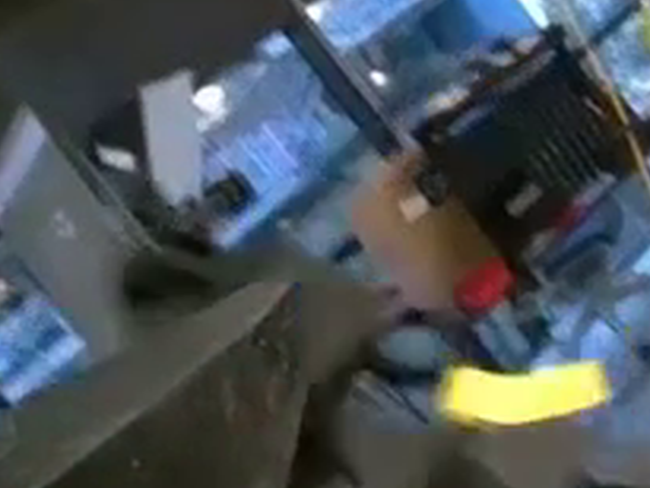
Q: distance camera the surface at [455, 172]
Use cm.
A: The depth is 247.5 cm.
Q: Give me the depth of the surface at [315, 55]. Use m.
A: Somewhere near 3.962 m.
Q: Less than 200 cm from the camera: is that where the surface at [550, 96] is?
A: No
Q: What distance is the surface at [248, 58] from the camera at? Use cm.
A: 389.4 cm.
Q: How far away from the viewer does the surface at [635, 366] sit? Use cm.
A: The depth is 355.6 cm.
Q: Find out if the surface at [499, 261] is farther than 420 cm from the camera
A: No
